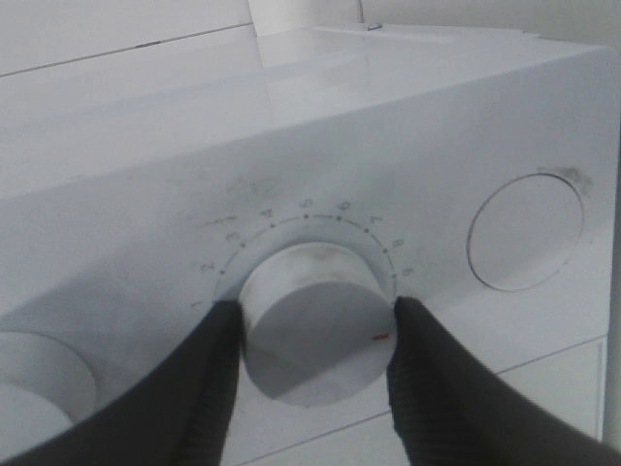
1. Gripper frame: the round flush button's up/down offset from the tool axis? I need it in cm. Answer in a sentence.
In the eye-in-hand camera, the up/down gap between the gripper's aim and the round flush button is 2.0 cm up.
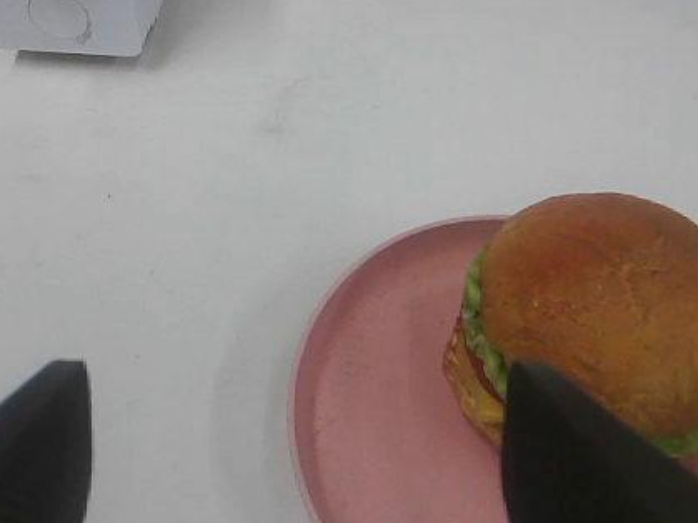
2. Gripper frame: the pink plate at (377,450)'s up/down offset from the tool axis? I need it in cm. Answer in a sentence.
In the eye-in-hand camera, the up/down gap between the gripper's aim and the pink plate is 15.3 cm down.
